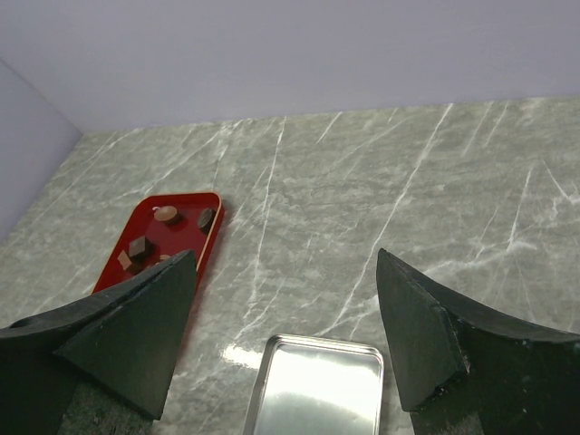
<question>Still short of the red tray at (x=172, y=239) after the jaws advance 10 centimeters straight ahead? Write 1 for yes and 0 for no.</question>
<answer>1</answer>
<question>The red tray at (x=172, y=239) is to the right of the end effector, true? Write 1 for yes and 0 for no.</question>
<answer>0</answer>
